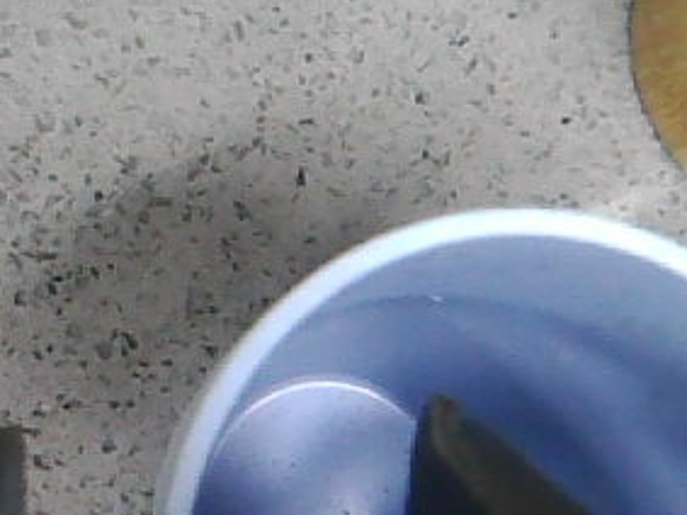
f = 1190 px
depth to point (x=362, y=385) ... 22.1 cm
point (x=112, y=421) distance from viewpoint ... 21.7 cm
depth of the blue cup at pixel (x=600, y=404) ... 16.7 cm
